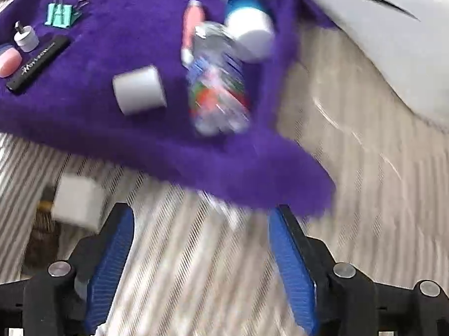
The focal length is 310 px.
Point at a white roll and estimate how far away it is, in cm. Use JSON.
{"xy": [139, 92], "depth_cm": 20.6}
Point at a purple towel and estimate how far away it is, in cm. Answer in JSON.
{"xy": [131, 24], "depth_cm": 28.6}
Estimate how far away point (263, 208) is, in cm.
17.5
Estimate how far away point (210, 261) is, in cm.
16.7
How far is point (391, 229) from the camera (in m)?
0.160
